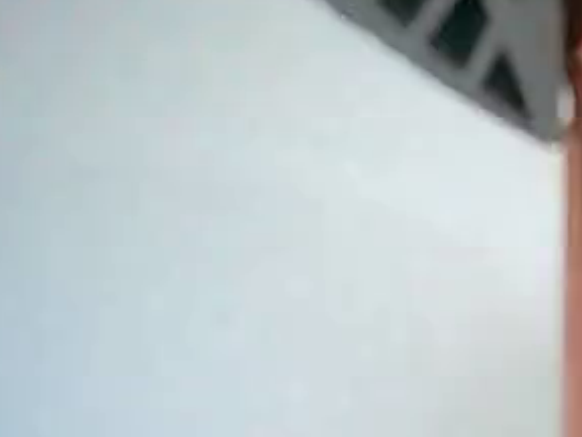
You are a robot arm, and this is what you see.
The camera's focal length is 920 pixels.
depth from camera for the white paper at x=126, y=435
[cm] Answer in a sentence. The white paper at x=126, y=435 is at a depth of 17.3 centimetres.
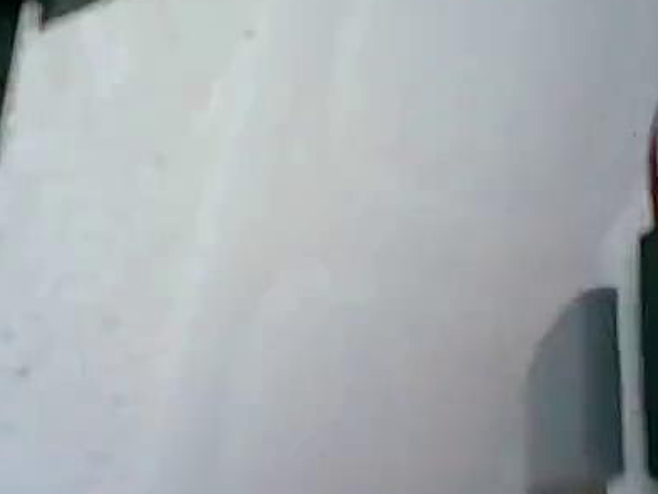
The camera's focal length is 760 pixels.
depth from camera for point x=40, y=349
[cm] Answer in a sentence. Point x=40, y=349 is at a depth of 28.4 centimetres.
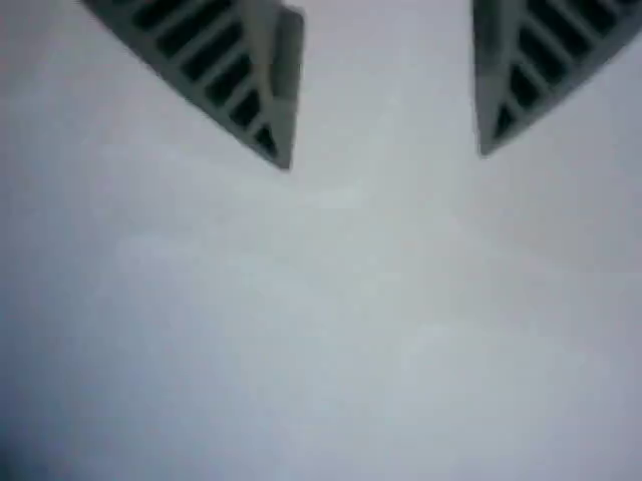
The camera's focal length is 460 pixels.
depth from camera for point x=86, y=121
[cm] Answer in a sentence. Point x=86, y=121 is at a depth of 21.4 centimetres.
